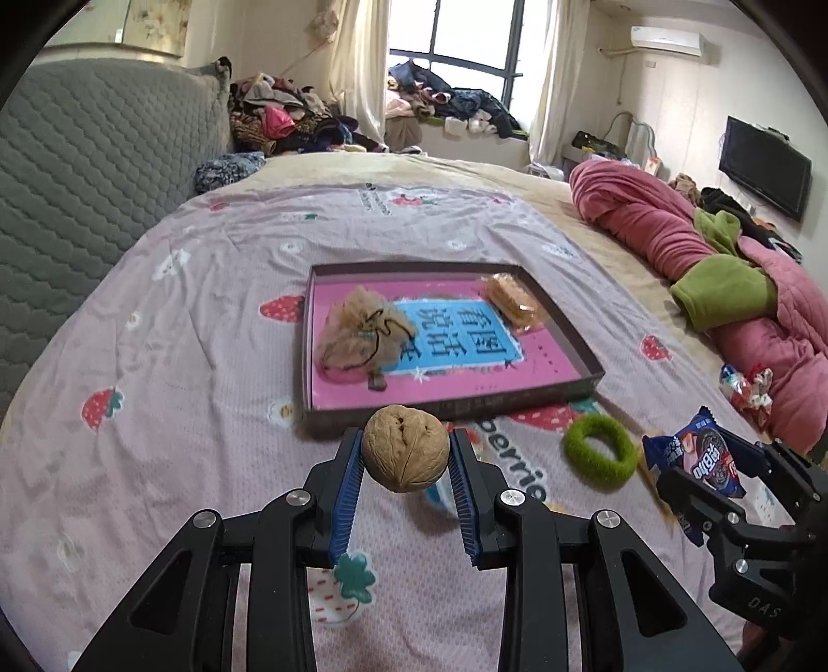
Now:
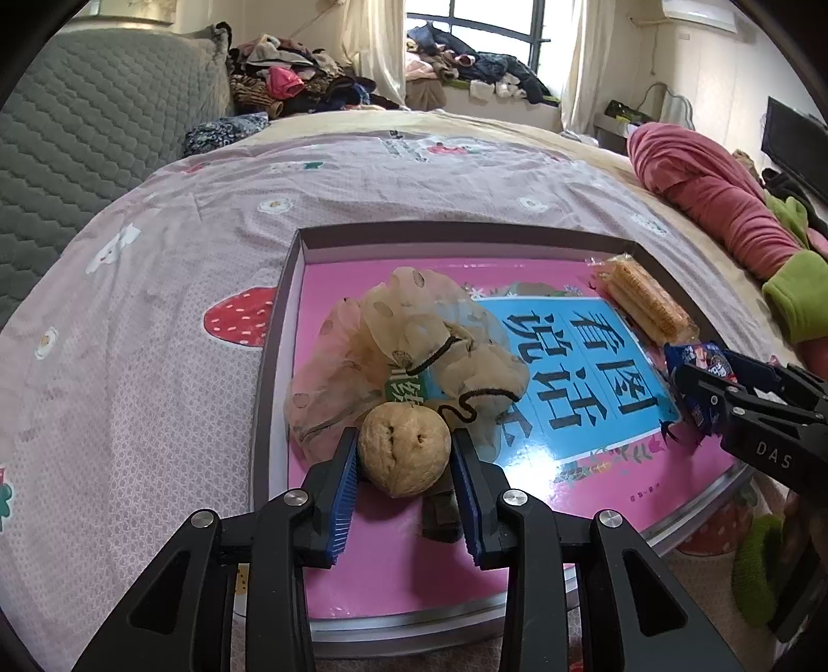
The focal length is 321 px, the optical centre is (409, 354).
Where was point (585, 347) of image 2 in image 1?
[462, 324]
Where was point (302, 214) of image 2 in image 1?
[308, 254]
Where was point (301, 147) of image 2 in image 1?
[300, 197]
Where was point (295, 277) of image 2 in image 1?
[311, 292]
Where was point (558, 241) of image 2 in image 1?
[459, 269]
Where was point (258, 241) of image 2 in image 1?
[284, 269]
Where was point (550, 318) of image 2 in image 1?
[444, 310]
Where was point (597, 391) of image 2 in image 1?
[463, 342]
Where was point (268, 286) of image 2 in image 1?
[294, 294]
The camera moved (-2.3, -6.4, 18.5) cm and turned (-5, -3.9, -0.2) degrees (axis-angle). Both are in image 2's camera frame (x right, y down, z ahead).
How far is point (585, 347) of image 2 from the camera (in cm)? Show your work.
In image 1: (462, 324)
Lens distortion: too large to triangulate
Depth ≈ 18.0 cm
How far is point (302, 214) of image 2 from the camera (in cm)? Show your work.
In image 1: (308, 254)
Lens distortion: too large to triangulate
Depth ≈ 26.0 cm
